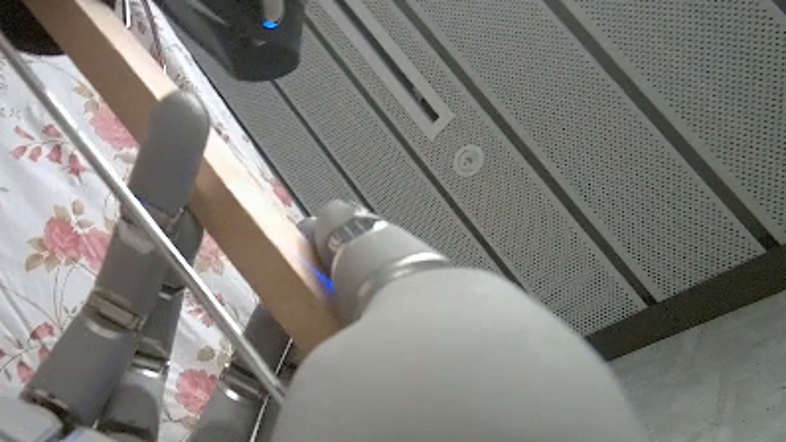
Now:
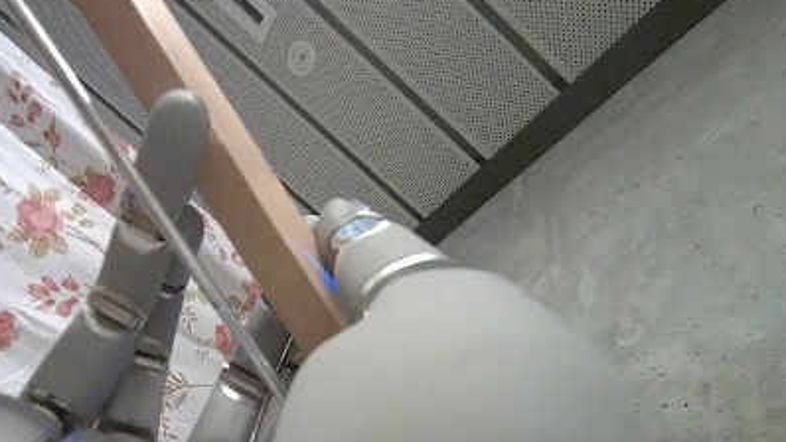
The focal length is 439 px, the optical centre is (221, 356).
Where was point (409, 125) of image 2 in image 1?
[571, 246]
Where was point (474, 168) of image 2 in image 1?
[640, 307]
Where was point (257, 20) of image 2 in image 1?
[432, 119]
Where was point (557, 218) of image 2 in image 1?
[737, 381]
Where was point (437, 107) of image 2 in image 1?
[608, 235]
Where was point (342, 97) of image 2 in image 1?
[502, 204]
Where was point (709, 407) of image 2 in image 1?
out of view
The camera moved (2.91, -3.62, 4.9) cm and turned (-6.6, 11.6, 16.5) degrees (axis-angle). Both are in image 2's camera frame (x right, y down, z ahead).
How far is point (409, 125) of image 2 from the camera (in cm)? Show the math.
Same point in image 1: (571, 246)
Lens distortion: small, but non-square pixels can throw off triangulation
Estimated depth: about 113.8 cm
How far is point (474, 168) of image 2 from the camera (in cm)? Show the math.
Same point in image 1: (640, 307)
Lens distortion: small, but non-square pixels can throw off triangulation
Estimated depth: about 114.0 cm
